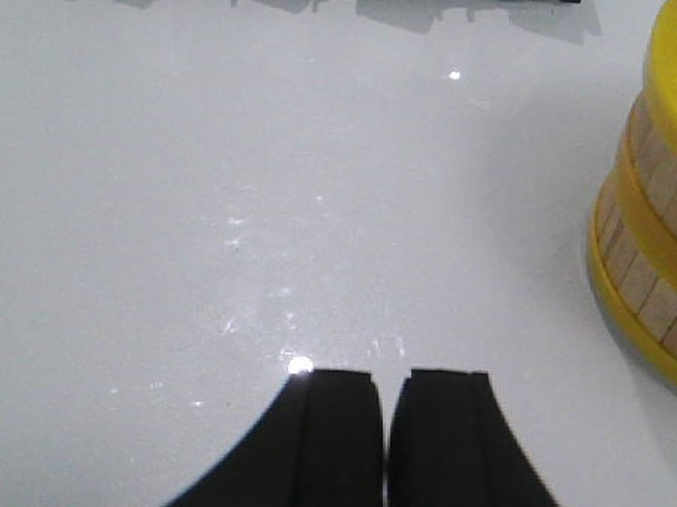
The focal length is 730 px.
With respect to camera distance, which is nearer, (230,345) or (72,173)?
(230,345)

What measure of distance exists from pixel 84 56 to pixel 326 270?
255 millimetres

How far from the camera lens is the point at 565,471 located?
336 mm

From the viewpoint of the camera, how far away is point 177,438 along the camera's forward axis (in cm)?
34.4

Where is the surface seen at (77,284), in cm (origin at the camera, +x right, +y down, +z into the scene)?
(-13.7, 1.6, 40.0)

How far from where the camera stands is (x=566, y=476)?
13.17 inches

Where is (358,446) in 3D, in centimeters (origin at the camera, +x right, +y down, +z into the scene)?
(0.2, 2.4, 9.0)

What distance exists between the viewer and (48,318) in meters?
0.39

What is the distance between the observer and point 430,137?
485mm

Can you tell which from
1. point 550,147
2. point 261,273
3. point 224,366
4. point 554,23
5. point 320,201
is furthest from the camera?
point 554,23

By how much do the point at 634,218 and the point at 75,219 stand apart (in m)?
0.30

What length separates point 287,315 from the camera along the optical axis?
1.279 ft

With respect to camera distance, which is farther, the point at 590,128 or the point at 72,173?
the point at 590,128

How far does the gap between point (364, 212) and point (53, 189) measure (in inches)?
7.15

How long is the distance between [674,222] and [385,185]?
7.16 inches

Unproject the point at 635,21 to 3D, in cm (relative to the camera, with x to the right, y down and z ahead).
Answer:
(23.6, -18.4, 57.5)

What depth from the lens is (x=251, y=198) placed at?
1.457 feet

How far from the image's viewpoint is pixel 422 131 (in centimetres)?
48.9

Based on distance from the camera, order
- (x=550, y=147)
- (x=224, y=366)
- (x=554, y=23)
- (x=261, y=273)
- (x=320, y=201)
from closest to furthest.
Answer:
(x=224, y=366)
(x=261, y=273)
(x=320, y=201)
(x=550, y=147)
(x=554, y=23)

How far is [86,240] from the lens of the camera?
0.42 metres

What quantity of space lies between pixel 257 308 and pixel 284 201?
0.259 ft

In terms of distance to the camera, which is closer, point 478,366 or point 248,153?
point 478,366
